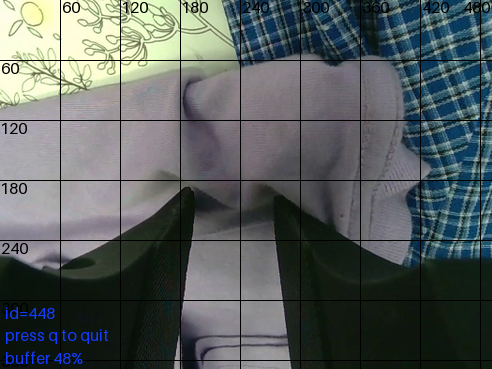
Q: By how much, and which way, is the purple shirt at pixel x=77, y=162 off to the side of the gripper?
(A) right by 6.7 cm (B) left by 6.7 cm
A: B
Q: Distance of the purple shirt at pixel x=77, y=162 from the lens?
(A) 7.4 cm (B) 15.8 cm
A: B
